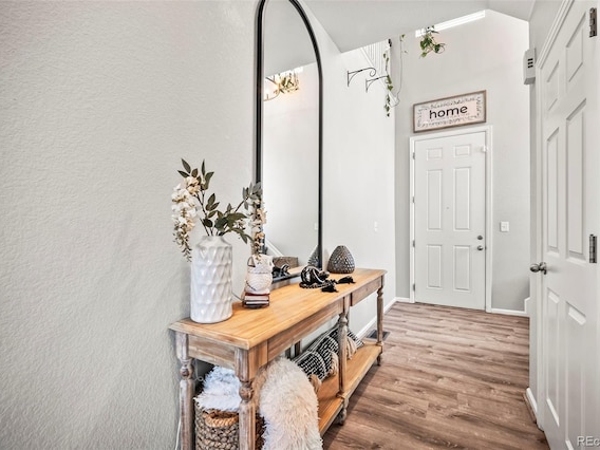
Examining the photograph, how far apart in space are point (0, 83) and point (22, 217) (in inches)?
12.2

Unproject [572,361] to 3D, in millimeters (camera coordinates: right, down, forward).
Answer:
(1116, 561, 1186)

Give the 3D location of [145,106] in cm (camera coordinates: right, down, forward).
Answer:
(-53, -40, 102)

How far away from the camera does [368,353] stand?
226cm

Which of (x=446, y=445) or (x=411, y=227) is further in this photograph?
(x=411, y=227)

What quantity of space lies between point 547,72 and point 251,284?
184 centimetres

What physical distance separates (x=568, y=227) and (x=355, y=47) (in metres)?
2.05

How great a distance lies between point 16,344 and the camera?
0.73m

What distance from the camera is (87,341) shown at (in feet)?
2.83

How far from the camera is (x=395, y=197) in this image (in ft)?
14.1

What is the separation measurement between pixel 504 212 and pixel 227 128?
3.66 m

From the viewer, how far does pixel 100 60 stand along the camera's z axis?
89 centimetres

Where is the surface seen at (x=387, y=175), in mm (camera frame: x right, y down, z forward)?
(1175, -660, 3956)

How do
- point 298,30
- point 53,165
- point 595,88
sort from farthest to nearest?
point 298,30 → point 595,88 → point 53,165

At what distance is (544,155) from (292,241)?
1.46 meters

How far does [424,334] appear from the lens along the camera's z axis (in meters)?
3.01

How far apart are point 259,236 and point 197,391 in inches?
25.8

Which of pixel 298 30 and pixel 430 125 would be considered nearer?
pixel 298 30

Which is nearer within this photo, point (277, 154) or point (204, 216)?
point (204, 216)

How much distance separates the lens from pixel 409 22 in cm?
210

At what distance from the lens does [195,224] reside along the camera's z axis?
1220 millimetres

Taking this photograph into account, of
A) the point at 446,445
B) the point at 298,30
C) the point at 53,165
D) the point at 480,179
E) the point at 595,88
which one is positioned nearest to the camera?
the point at 53,165

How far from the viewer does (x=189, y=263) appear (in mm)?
1191
